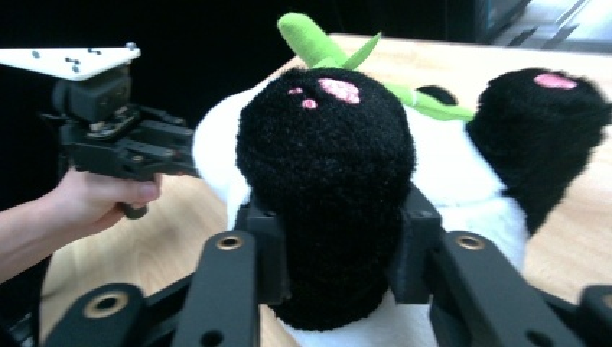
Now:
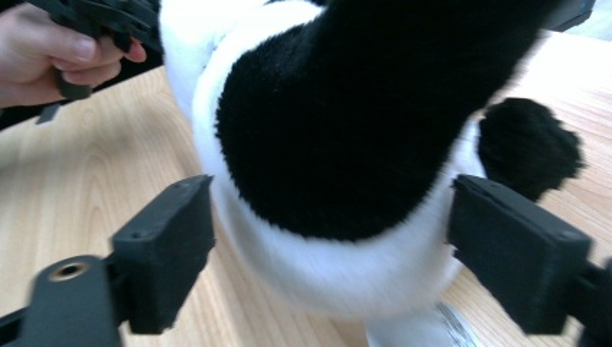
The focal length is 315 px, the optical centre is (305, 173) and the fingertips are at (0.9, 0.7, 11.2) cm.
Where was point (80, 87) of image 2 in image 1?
[141, 208]
